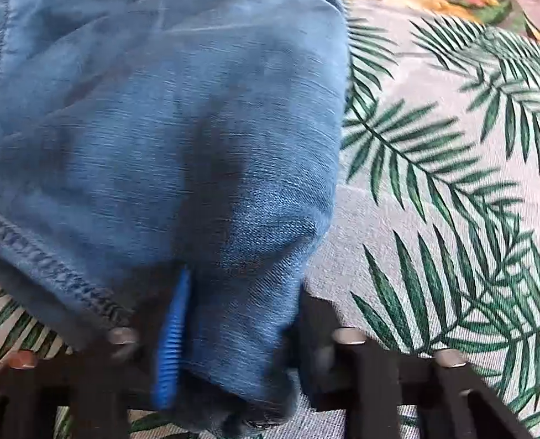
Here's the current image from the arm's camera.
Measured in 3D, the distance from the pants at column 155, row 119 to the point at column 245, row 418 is 4.3 inches.
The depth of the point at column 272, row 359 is 3.6 inches.
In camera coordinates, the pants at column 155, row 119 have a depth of 4.9 inches.
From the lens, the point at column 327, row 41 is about 5.6 inches away.
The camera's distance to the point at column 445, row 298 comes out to 5.2 inches.
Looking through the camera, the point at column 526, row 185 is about 6.0 inches away.
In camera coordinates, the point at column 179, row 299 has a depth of 3.7 inches.
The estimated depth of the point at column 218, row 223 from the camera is 4.2 inches.
